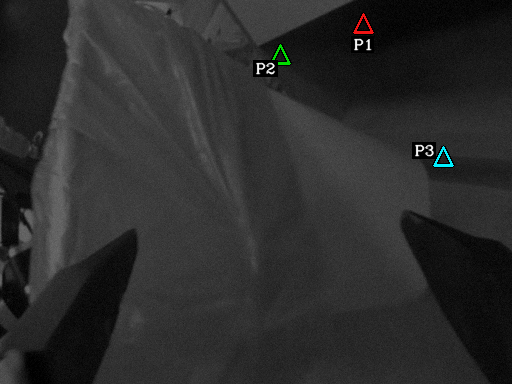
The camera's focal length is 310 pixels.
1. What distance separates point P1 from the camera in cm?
64.6 cm
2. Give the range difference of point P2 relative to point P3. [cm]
9.5 cm
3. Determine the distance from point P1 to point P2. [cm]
22.4 cm
